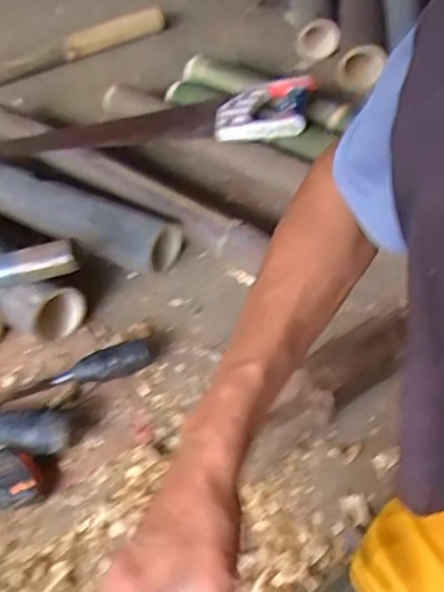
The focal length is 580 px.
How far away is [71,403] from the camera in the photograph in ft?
2.158

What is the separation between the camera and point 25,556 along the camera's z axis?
561 millimetres

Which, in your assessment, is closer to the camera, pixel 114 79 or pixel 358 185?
pixel 358 185

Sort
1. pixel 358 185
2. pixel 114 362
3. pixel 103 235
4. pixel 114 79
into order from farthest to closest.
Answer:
pixel 114 79, pixel 103 235, pixel 114 362, pixel 358 185

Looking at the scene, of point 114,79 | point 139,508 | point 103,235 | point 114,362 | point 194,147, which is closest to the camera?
point 139,508

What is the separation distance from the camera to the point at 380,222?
330 mm

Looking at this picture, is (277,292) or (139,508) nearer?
(277,292)

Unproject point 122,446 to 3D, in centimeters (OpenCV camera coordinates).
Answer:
(-10.6, 16.0, 62.5)

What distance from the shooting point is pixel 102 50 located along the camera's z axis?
1.117m

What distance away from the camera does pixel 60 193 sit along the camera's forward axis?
2.520 ft

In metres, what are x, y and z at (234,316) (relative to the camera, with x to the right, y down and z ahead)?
(0.015, 0.025, 0.719)

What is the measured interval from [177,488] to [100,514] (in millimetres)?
301

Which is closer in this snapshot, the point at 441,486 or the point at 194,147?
the point at 441,486

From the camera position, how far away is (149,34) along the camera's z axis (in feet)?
3.707

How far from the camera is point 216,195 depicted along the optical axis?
85.0 centimetres

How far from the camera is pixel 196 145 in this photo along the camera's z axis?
0.841 meters

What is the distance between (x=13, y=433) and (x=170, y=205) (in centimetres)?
33.9

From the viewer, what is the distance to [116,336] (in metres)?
0.716

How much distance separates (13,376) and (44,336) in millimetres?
59

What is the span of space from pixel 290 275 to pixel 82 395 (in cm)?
38.4

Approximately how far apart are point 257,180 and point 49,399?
0.400 m

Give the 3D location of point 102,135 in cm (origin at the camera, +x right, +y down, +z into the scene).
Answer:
(-17.5, -23.5, 84.8)

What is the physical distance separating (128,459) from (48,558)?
11.7 centimetres
